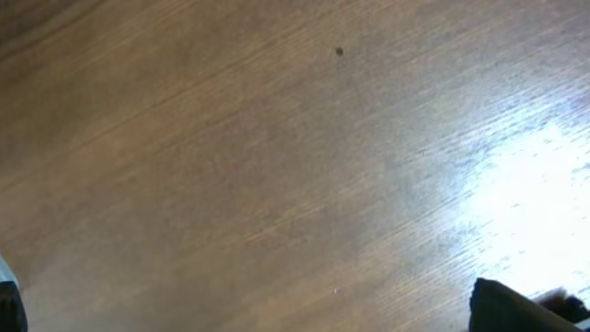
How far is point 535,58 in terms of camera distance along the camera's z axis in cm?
29.1

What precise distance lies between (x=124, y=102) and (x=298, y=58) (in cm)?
11.6

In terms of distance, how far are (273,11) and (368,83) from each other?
74mm

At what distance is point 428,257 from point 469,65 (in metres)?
0.127

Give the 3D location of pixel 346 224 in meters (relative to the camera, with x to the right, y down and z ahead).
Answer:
(0.033, 0.038, 0.305)

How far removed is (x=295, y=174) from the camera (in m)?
0.295

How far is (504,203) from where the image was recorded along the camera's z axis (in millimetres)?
309

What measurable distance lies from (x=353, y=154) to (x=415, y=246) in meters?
0.075

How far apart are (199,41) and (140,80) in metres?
0.045

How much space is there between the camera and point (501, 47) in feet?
0.945

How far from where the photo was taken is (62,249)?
0.963 feet

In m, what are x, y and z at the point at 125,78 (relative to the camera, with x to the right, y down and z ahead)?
(-0.109, -0.056, 0.273)

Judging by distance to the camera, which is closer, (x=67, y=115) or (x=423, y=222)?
(x=67, y=115)

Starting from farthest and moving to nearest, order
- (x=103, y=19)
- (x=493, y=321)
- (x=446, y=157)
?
(x=446, y=157)
(x=103, y=19)
(x=493, y=321)

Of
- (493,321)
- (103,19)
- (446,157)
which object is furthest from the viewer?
(446,157)

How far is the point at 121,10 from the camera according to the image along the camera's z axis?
26.4 centimetres

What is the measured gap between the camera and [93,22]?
264mm

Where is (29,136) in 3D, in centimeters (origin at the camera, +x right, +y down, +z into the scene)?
(-17.7, -1.9, 27.6)

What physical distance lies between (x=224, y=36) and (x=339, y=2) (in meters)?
0.074

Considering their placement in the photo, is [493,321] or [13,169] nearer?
[493,321]

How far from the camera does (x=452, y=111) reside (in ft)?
0.965

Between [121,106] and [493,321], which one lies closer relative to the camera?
[493,321]

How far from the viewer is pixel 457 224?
1.017 ft
